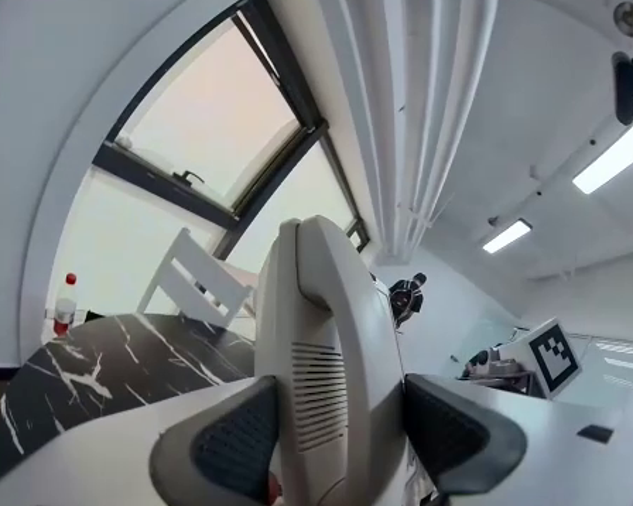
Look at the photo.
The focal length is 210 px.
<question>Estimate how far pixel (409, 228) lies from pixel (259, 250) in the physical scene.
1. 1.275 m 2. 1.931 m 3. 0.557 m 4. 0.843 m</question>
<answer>2.</answer>
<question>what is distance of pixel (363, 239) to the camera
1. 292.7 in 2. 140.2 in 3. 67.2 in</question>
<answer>2.</answer>
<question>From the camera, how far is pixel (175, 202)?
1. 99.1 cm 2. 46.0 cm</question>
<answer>1.</answer>
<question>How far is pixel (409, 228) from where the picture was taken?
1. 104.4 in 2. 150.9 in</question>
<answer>1.</answer>
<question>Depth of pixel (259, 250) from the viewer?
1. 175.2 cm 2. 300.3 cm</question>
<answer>1.</answer>
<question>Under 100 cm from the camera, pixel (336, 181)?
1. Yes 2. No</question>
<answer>2.</answer>
